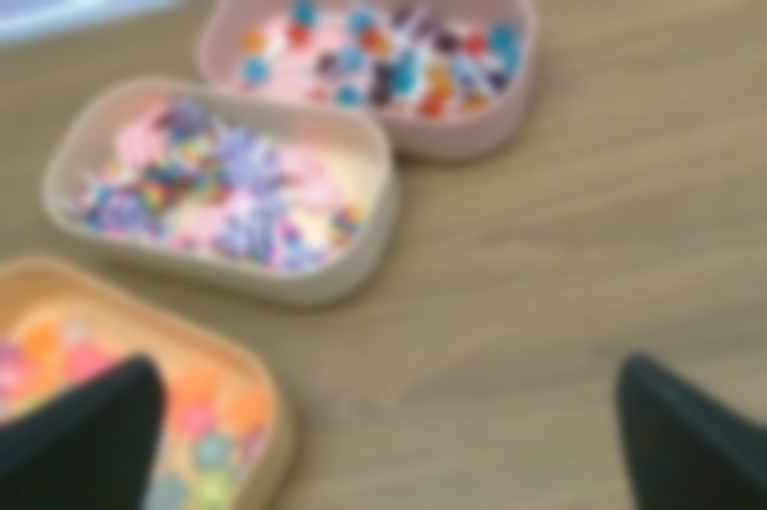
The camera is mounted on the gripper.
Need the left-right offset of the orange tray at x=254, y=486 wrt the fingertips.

6.7 centimeters left, more or less.

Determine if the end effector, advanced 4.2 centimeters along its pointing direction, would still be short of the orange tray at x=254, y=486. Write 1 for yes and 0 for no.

1

